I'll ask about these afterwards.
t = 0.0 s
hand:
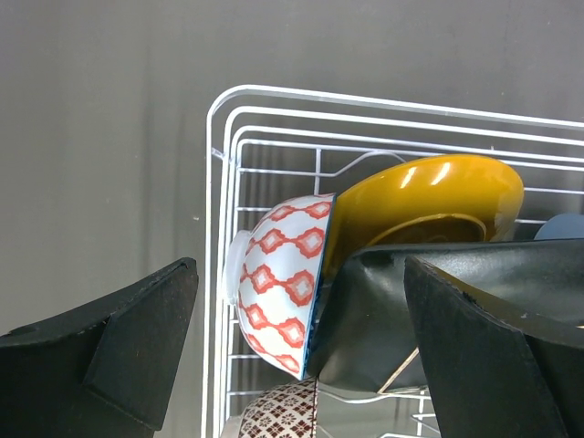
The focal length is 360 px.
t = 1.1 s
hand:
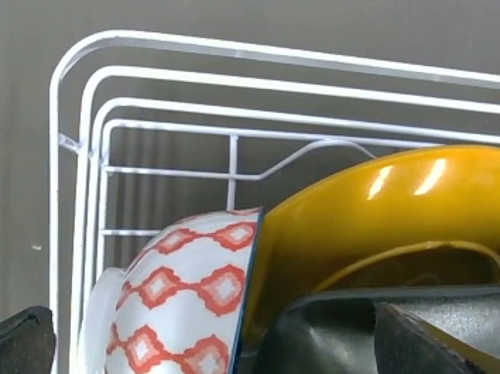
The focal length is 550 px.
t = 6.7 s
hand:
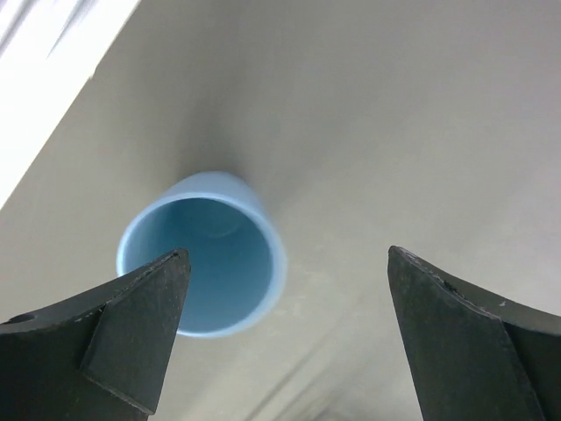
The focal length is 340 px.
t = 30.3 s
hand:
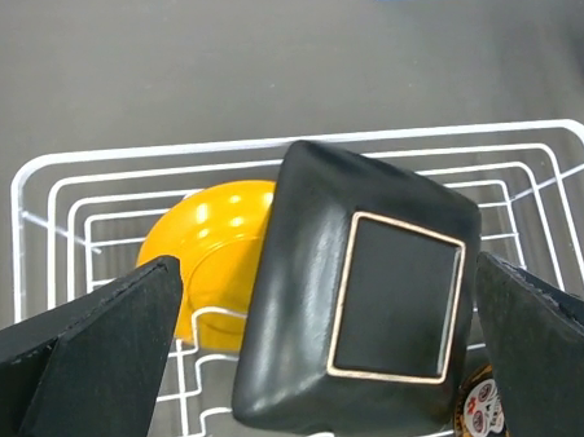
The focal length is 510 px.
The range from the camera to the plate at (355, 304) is 32.0cm.
